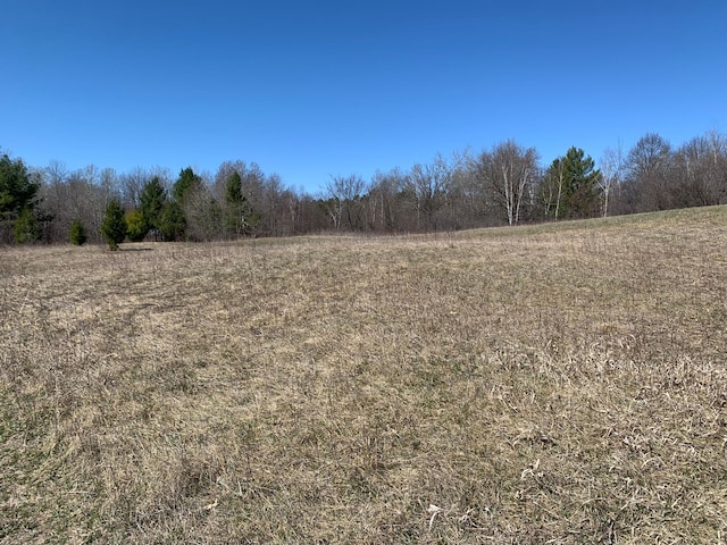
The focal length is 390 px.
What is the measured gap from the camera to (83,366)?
458cm

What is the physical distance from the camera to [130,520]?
2.37 m

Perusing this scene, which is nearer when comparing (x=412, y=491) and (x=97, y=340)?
(x=412, y=491)

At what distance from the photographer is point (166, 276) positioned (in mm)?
8977

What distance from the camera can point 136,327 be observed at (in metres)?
5.89

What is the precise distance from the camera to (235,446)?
303 centimetres

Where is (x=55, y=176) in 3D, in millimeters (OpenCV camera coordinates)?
(-35433, -11028, 45344)

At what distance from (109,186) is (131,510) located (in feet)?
180

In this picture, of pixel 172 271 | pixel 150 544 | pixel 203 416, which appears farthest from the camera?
pixel 172 271

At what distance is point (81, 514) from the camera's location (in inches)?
96.6

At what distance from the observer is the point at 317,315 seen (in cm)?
614

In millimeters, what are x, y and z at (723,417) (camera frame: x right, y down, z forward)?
(2478, 998, 2721)

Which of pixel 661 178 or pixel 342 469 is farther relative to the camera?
pixel 661 178

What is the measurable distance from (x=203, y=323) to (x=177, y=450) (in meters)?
3.21

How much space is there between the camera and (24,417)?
144 inches

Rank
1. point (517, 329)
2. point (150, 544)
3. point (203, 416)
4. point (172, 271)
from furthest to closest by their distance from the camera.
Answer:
point (172, 271) > point (517, 329) > point (203, 416) > point (150, 544)

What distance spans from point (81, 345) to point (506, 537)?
17.9 feet

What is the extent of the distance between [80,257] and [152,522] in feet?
59.4

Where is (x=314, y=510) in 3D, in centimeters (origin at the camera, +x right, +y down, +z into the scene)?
(-30, 142, 236)

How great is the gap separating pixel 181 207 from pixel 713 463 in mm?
40119

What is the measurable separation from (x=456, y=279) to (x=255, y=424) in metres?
5.25

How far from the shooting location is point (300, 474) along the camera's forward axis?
2686 mm

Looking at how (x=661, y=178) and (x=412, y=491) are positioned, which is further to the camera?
(x=661, y=178)
